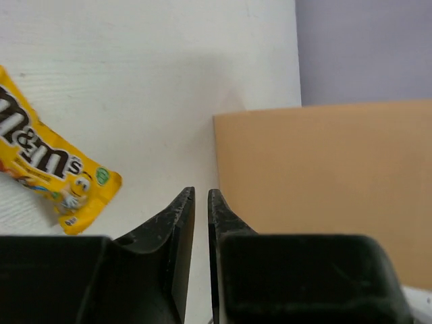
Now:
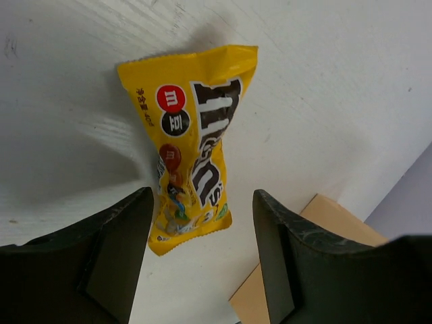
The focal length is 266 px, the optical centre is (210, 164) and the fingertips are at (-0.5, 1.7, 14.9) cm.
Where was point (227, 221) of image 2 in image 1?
[118, 179]
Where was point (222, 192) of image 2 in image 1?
[83, 162]
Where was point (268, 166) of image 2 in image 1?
[132, 124]
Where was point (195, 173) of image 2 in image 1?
[34, 161]
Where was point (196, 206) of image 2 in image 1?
[54, 181]
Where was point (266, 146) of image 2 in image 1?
[111, 111]
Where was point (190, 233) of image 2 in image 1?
[90, 204]
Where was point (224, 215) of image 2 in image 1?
[109, 176]
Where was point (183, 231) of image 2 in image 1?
[75, 205]
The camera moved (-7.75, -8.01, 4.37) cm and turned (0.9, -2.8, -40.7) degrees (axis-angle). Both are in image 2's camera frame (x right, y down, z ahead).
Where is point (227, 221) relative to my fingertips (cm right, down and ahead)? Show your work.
In image 1: (118, 179)
Lens distortion: small
With the camera's turn undone = (118, 179) rotated by (-0.9, 2.8, 40.7) degrees = (142, 124)
Parallax in y = 124 − 221 = -97 px
Pixels from centre = 124 − 164 = -40 px
Depth = (focal length × move down − pixels from centre × move ahead) / parallax = (266 × (-8.01) − (-40) × 4.37) / (-97) = (-2130.66 − (-174.8)) / (-97) = -1955.86 / (-97) = 20.2 cm
Right of the camera = (x − centre x) × depth / focal length = (227 − 210) × 20.2 / 266 = 1.3 cm
Down from the camera = (y − centre y) × depth / focal length = (221 − 164) × 20.2 / 266 = 4.3 cm
From the fingertips = (right, down, depth) − fingertips = (1.3, 4.3, 20.2) − (-0.5, 1.7, 14.9) = (1.8, 2.6, 5.3) cm
Between the fingers? no
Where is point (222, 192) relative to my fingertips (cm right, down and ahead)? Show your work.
In image 1: (83, 162)
Lens distortion: small
With the camera's turn undone = (83, 162) rotated by (-0.9, 2.8, 40.7) degrees = (128, 90)
Parallax in y = 90 − 192 = -102 px
Pixels from centre = 90 − 164 = -74 px
Depth = (focal length × move down − pixels from centre × move ahead) / parallax = (266 × (-8.01) − (-74) × 4.37) / (-102) = (-2130.66 − (-323.38)) / (-102) = -1807.28 / (-102) = 17.7 cm
Right of the camera = (x − centre x) × depth / focal length = (222 − 210) × 17.7 / 266 = 0.8 cm
Down from the camera = (y − centre y) × depth / focal length = (192 − 164) × 17.7 / 266 = 1.9 cm
From the fingertips = (right, down, depth) − fingertips = (0.8, 1.9, 17.7) − (-0.5, 1.7, 14.9) = (1.3, 0.2, 2.8) cm
Between the fingers? no
